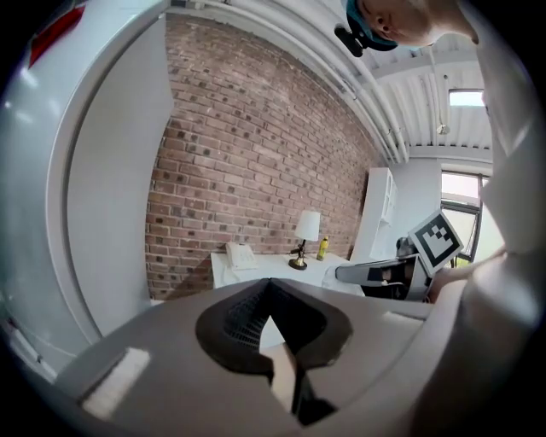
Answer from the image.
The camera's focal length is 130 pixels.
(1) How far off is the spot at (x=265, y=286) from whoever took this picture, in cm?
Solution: 10.0
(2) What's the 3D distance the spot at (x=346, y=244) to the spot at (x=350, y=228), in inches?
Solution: 9.2
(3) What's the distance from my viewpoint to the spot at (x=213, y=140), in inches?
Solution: 25.0
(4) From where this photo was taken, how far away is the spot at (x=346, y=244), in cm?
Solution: 164.1
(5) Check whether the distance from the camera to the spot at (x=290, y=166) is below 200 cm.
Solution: Yep.
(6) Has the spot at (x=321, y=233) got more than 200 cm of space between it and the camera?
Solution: Nope.
